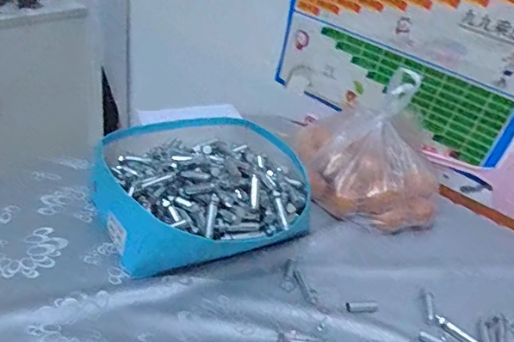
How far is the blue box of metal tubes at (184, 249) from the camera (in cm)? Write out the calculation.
Edges: (90, 195), (311, 195)
Actual span ≈ 31.8 cm
Apparent span = 311 - 90 = 221 px
Focal length ≈ 480 px
Depth = focal length × actual span / apparent span = 480 × 31.8 / 221 = 69.1 cm
